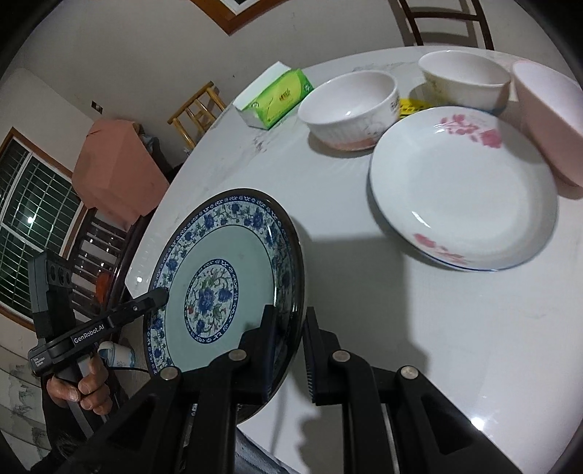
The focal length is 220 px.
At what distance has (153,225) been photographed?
1.688 ft

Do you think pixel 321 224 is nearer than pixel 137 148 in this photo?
Yes

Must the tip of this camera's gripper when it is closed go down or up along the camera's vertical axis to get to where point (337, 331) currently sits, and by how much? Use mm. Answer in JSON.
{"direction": "down", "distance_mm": 24}

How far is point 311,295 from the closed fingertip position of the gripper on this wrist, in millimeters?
61

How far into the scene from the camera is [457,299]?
0.119 metres

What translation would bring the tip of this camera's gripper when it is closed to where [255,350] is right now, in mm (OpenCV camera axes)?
(-14, 3, -46)

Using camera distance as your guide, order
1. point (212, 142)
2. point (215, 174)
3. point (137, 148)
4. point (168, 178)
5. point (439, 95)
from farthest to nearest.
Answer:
point (168, 178)
point (137, 148)
point (212, 142)
point (215, 174)
point (439, 95)

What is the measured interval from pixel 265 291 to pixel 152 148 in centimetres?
243.2

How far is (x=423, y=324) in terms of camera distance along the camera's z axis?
128 mm

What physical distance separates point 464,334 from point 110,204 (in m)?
2.471

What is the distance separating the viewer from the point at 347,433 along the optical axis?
1.84 inches

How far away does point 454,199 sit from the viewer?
0.475 feet

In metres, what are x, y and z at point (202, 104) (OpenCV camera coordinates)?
(-0.547, -0.938, 1.127)

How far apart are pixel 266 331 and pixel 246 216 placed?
0.352ft

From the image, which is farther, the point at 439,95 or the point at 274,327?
the point at 439,95

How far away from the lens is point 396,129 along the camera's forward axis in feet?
0.564

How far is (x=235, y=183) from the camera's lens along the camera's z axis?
34.0 centimetres

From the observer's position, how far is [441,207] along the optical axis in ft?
0.493

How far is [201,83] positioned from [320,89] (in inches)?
56.81

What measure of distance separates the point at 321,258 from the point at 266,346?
12.3cm

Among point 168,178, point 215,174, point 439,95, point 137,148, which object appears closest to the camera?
point 439,95

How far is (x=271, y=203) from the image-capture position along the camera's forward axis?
15.5 centimetres

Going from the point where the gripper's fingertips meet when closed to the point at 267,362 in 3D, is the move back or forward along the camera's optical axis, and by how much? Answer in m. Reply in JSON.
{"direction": "back", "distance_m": 0.051}

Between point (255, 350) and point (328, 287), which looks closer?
point (255, 350)

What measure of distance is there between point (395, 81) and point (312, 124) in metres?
0.100

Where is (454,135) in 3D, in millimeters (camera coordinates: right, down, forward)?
(166, -116, 153)

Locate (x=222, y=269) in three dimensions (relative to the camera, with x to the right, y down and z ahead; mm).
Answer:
(-55, 14, 181)
